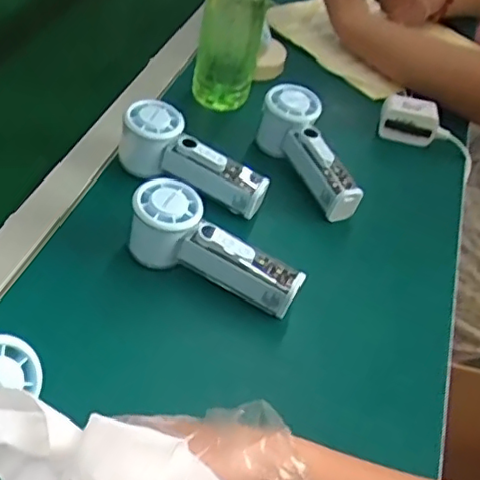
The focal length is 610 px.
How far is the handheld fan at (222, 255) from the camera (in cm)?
51.8
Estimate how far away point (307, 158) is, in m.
0.592
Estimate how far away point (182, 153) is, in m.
0.564
